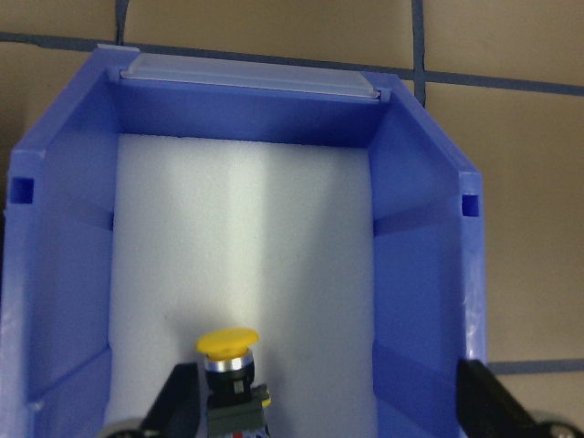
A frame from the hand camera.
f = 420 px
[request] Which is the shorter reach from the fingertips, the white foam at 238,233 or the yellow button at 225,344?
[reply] yellow button
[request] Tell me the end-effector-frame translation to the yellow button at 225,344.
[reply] 5.2 cm to the left / 2.5 cm down / 8.6 cm forward
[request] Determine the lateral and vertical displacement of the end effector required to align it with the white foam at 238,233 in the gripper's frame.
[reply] 5.0 cm to the left / 3.4 cm up
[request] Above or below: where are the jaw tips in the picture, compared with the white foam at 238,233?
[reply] below
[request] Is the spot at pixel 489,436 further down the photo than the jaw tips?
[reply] yes
